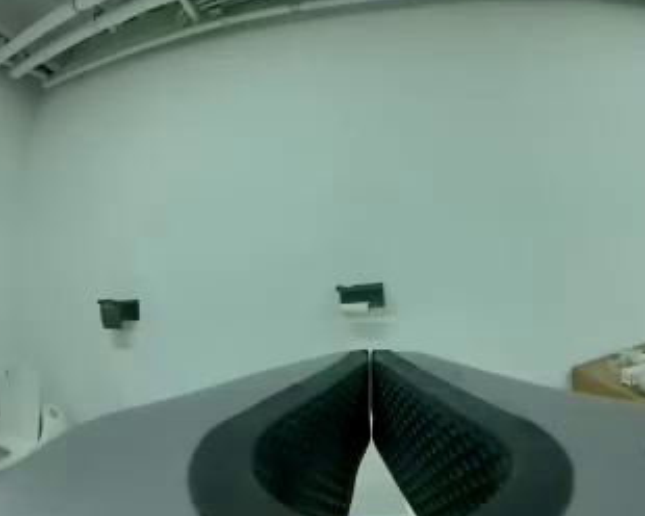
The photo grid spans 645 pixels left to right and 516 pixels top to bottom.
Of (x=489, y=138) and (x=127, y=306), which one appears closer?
(x=489, y=138)

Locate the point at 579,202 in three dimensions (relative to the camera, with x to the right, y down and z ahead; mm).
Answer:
(1145, -210, 1117)

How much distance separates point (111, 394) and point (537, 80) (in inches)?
109.22

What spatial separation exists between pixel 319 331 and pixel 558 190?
4.030ft

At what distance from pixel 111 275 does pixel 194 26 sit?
4.792ft

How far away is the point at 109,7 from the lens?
129.1 cm

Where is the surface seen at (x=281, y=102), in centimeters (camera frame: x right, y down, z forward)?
(-21.6, -75.2, 142.7)

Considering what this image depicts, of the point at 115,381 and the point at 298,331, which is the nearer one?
the point at 298,331

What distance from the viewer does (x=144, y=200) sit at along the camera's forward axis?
1.57 metres

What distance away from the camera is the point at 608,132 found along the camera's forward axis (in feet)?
3.54

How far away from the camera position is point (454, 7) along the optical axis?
4.131ft

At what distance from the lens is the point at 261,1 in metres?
1.42

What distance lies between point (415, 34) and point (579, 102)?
3.035ft

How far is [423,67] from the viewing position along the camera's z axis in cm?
128.6

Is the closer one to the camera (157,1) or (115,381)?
(157,1)

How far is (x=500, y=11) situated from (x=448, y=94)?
2.212 feet

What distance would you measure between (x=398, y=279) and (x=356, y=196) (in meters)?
0.40

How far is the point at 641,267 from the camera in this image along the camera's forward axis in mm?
1039

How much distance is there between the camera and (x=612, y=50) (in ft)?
3.47

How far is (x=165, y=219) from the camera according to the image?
1.53 m

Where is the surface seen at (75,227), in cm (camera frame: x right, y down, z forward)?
(-147.8, -12.6, 167.6)
